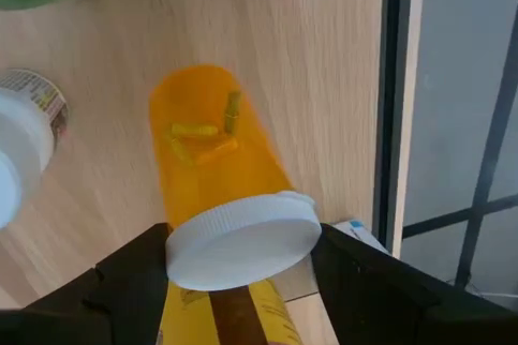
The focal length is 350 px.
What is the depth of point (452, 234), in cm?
150.5
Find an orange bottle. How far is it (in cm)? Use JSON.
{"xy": [243, 223], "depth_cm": 7.9}
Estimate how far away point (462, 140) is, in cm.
127.4
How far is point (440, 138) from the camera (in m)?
1.248
